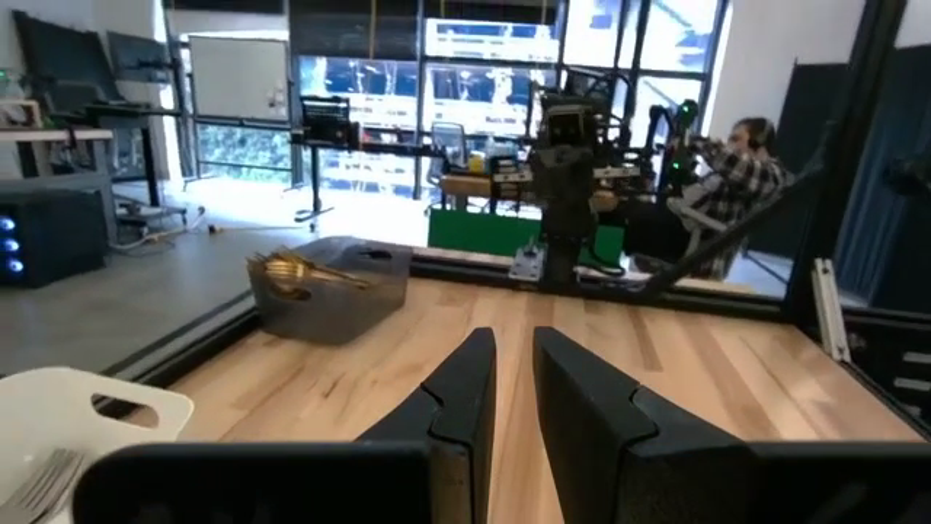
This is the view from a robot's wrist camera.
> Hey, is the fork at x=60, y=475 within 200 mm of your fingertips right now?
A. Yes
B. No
B
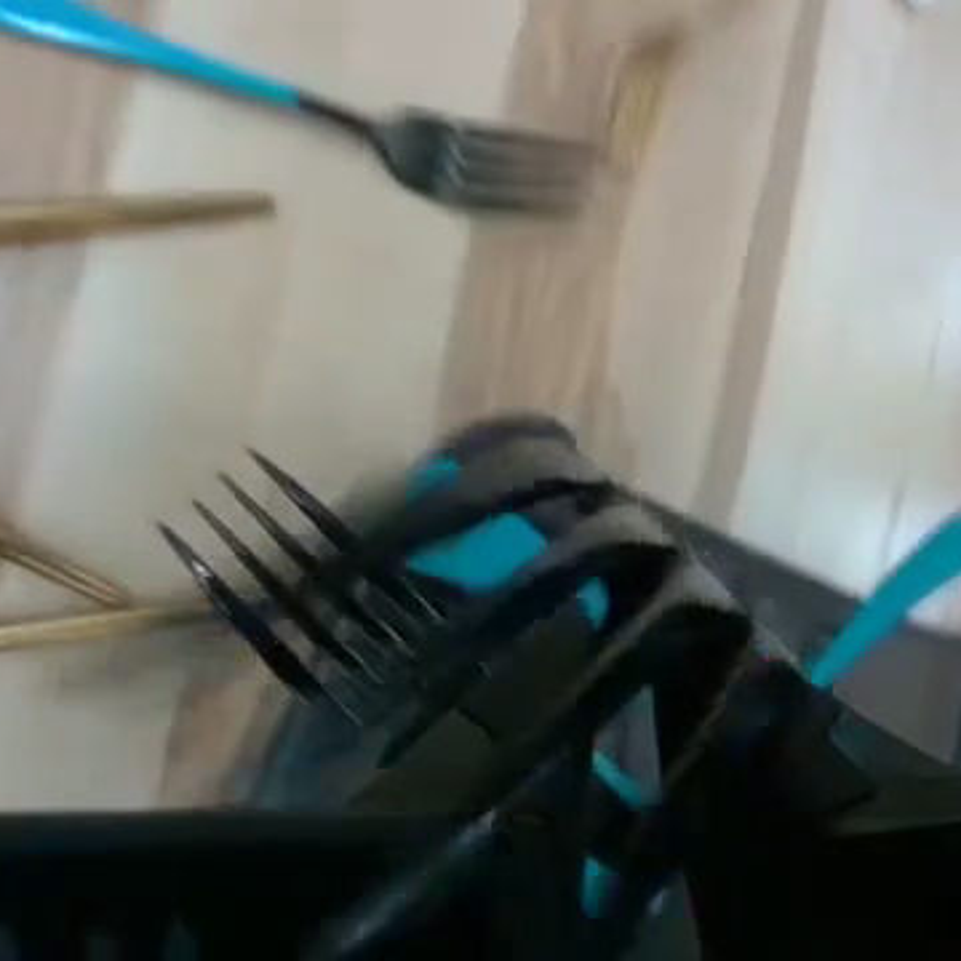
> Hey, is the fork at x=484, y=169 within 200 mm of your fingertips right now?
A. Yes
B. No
A
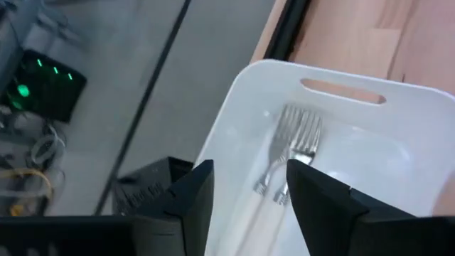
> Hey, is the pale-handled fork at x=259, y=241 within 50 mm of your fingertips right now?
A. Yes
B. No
B
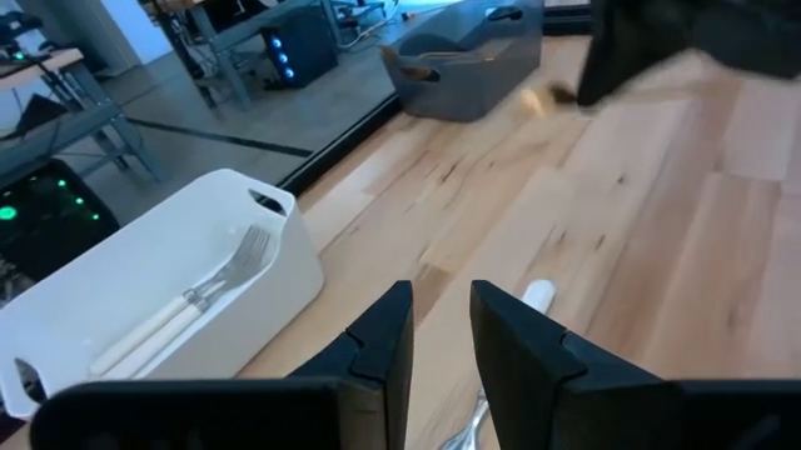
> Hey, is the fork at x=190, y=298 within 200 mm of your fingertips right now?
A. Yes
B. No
B
